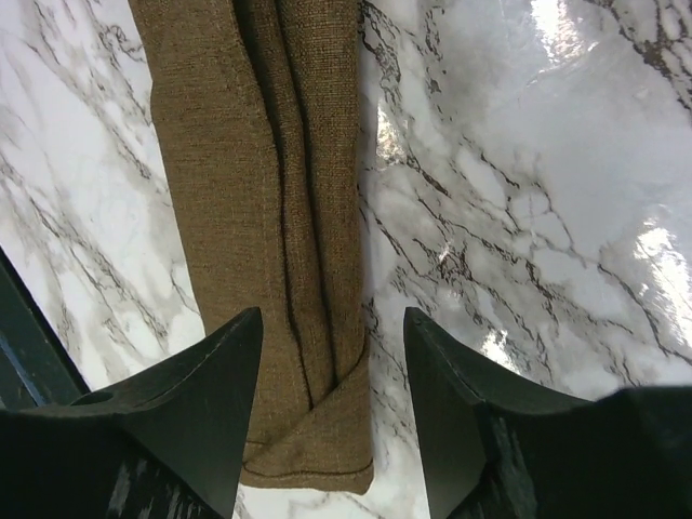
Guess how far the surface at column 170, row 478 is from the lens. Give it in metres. Looking through the camera, the surface at column 170, row 478 is about 0.073 metres away.
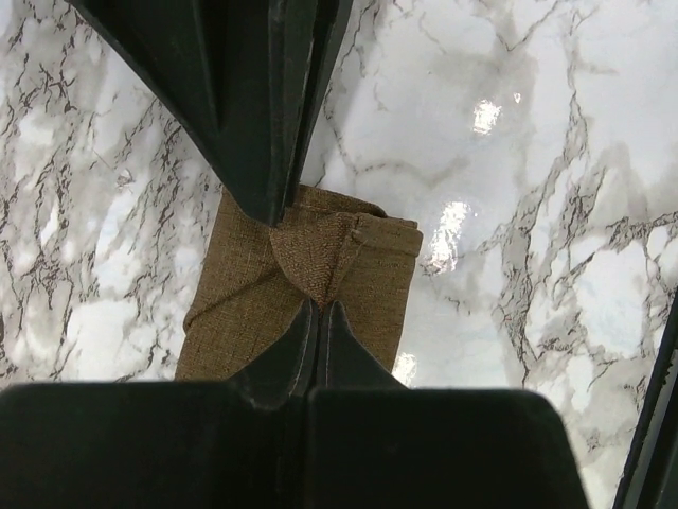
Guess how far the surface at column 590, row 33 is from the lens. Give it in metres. Looking through the camera, the surface at column 590, row 33 is about 0.212 metres away.
